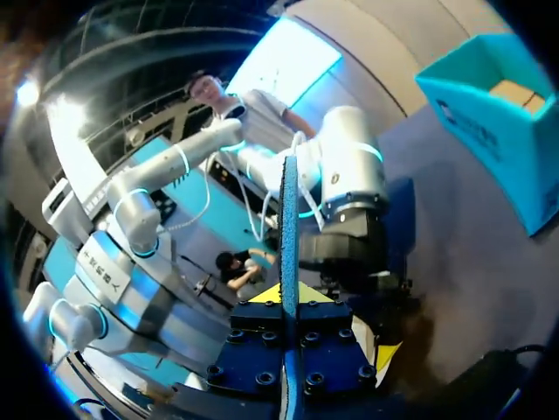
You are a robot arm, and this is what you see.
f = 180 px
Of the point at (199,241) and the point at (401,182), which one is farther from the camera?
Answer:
The point at (199,241).
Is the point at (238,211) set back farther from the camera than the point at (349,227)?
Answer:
Yes.
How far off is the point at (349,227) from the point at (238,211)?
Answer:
2.63 metres.
